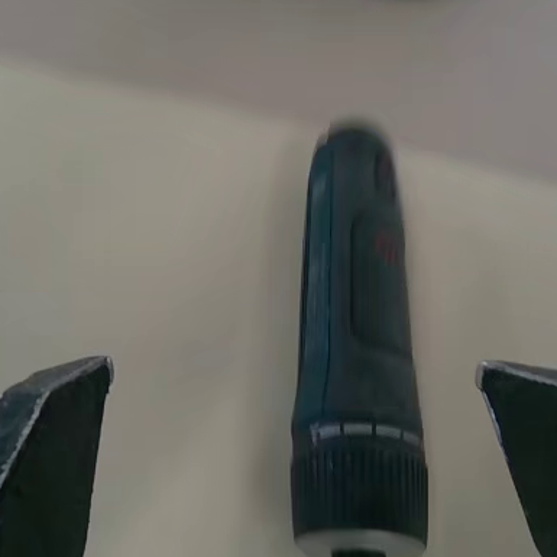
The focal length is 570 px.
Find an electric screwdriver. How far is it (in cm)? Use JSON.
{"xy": [358, 478], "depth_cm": 14.1}
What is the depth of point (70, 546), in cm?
7.8
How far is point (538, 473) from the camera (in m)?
0.086
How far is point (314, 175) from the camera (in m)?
0.217
